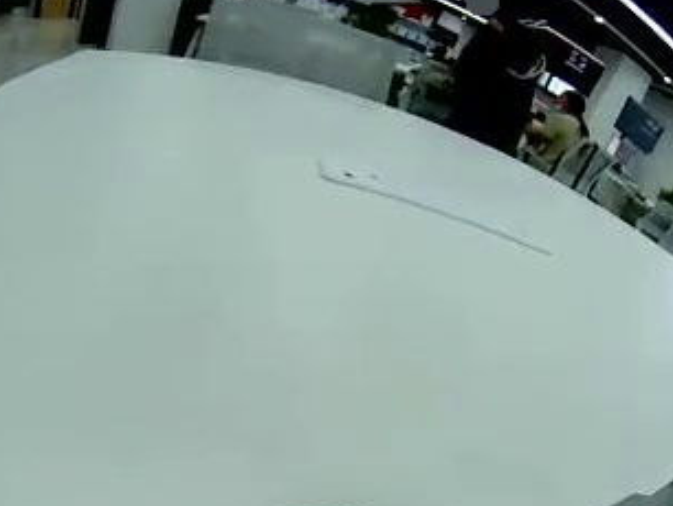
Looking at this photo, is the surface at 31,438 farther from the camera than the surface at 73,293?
no

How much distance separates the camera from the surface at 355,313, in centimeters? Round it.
28 cm

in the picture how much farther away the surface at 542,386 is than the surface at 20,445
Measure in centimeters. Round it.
14 cm

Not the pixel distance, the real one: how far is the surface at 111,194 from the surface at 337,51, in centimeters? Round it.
91 cm

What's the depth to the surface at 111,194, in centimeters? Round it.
31 cm

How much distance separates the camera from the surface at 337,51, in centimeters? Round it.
108 cm

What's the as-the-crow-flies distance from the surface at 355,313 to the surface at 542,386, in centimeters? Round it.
13 cm

